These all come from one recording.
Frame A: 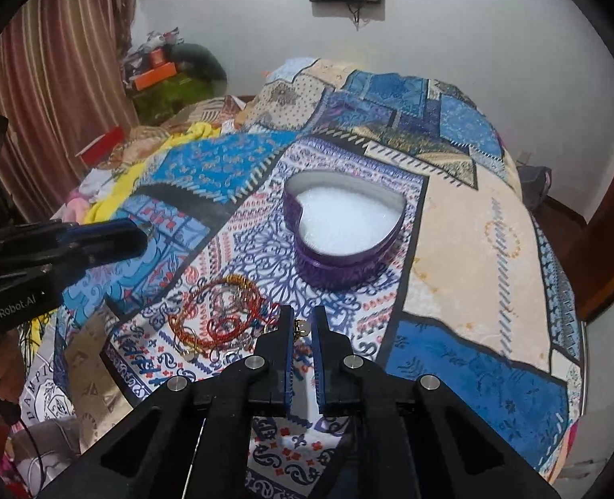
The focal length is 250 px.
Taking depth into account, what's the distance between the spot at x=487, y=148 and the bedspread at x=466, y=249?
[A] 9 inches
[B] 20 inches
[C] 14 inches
[B] 20 inches

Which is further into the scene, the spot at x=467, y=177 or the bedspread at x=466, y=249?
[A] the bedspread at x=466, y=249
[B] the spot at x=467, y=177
[B] the spot at x=467, y=177

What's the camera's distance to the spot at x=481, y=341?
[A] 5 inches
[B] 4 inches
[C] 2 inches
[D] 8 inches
[A] 5 inches

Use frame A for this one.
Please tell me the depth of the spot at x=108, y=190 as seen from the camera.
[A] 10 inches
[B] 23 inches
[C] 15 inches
[B] 23 inches

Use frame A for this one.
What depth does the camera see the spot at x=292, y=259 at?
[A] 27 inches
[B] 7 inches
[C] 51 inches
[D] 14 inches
[B] 7 inches

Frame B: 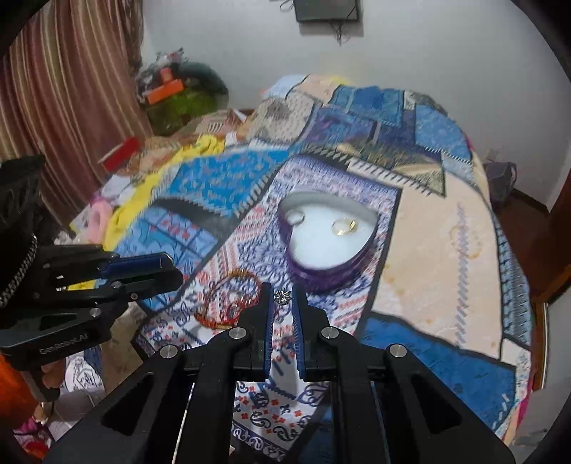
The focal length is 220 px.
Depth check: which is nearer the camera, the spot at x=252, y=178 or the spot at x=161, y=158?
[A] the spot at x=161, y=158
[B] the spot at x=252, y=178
[B] the spot at x=252, y=178

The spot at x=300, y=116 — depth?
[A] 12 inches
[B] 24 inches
[B] 24 inches

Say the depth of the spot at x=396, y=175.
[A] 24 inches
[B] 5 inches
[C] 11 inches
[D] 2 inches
[C] 11 inches

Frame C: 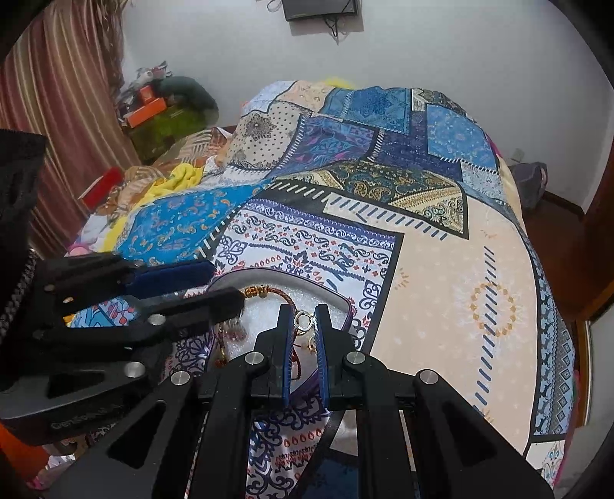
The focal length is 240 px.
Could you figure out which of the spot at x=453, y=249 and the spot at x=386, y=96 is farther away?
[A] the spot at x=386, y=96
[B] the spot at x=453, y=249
[A] the spot at x=386, y=96

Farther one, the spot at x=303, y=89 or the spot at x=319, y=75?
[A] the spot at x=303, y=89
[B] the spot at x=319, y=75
[B] the spot at x=319, y=75

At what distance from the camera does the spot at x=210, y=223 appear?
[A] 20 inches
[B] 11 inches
[B] 11 inches

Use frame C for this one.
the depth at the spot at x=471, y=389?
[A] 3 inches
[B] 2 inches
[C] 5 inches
[C] 5 inches

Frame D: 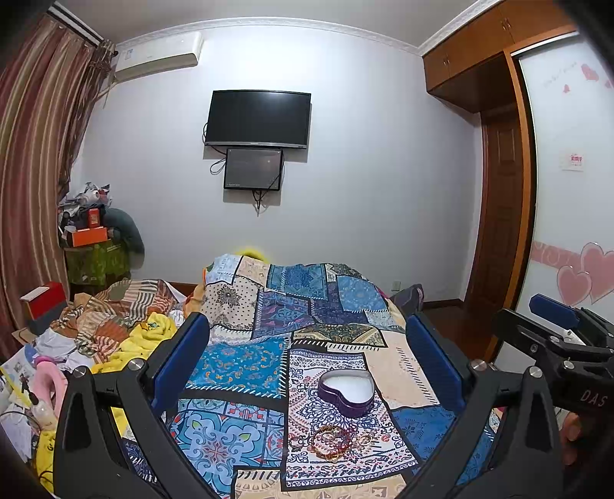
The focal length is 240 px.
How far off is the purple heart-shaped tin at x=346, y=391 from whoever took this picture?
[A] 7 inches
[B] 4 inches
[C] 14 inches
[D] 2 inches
[C] 14 inches

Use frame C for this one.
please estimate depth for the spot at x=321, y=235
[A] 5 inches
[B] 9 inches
[B] 9 inches

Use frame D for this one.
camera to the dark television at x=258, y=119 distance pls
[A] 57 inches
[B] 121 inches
[A] 57 inches

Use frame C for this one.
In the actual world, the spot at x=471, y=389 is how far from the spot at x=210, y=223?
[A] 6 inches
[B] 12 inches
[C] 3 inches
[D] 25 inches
[B] 12 inches

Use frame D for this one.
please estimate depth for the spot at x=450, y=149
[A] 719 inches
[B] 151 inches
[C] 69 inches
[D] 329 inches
[C] 69 inches

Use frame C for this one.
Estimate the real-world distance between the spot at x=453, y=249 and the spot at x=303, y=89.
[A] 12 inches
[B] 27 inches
[B] 27 inches

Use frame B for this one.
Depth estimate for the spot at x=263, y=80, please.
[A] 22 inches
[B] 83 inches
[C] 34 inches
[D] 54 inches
[D] 54 inches

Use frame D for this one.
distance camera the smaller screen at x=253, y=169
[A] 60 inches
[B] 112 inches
[A] 60 inches

